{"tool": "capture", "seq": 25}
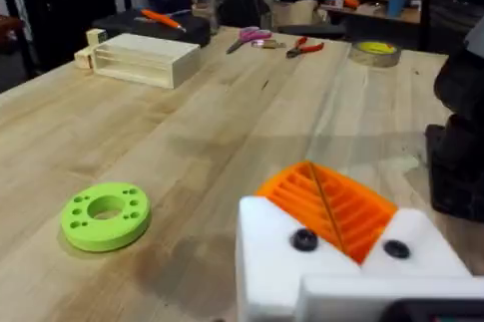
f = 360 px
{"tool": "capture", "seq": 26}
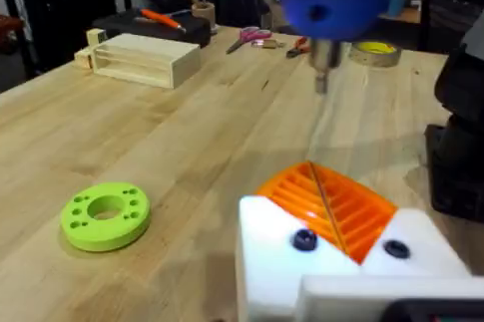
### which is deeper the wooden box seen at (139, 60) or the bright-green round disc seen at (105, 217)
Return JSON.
{"result": "wooden box"}

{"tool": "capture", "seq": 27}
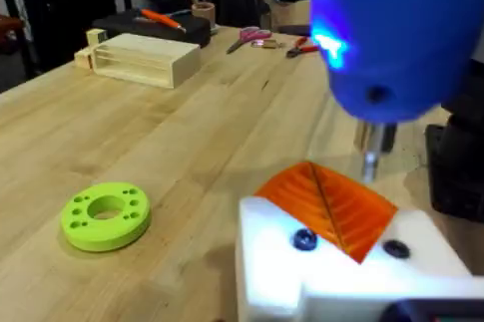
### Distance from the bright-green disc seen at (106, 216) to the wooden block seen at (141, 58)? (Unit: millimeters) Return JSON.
{"result_mm": 382}

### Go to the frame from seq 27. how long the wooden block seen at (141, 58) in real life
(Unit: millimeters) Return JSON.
{"result_mm": 215}

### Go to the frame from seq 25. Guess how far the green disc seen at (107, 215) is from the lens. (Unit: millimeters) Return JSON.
{"result_mm": 391}

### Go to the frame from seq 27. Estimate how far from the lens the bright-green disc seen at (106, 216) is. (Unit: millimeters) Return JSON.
{"result_mm": 390}

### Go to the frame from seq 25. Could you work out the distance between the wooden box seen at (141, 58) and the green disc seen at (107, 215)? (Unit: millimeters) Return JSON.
{"result_mm": 380}

